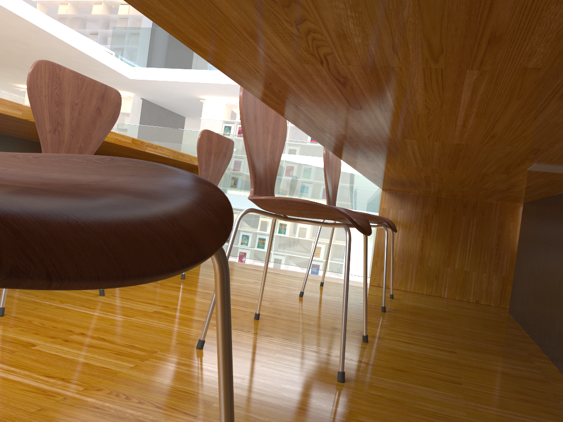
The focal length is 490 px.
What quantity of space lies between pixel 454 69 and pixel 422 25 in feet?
0.42

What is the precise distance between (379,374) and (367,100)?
2.43ft

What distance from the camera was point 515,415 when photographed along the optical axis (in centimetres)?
105

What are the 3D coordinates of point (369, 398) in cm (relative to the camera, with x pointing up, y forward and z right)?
(-40, 103, 19)

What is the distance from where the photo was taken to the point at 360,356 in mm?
1340

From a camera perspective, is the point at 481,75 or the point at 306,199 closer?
the point at 481,75

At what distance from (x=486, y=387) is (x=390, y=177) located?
0.97 metres

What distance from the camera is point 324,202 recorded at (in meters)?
2.95

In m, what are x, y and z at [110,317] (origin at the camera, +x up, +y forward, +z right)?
(-0.31, 1.40, -0.49)

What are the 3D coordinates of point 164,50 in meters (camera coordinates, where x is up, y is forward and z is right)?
(2.87, 8.74, -2.10)

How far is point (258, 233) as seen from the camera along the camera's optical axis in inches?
120

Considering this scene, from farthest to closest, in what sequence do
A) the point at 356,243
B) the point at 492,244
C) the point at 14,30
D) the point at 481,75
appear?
the point at 14,30
the point at 356,243
the point at 492,244
the point at 481,75

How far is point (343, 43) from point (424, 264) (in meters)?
2.38

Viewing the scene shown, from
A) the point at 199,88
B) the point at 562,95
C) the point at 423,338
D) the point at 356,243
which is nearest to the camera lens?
the point at 562,95

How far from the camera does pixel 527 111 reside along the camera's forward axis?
69cm

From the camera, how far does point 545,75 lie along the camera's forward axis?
0.53 m

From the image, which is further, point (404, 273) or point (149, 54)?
point (149, 54)

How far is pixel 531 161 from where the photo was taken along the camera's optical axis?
44.4 inches

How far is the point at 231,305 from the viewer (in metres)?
1.78

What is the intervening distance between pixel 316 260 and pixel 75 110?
182 centimetres

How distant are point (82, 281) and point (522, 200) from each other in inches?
95.5

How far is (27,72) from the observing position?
31.0 ft

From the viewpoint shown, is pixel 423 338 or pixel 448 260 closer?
pixel 423 338
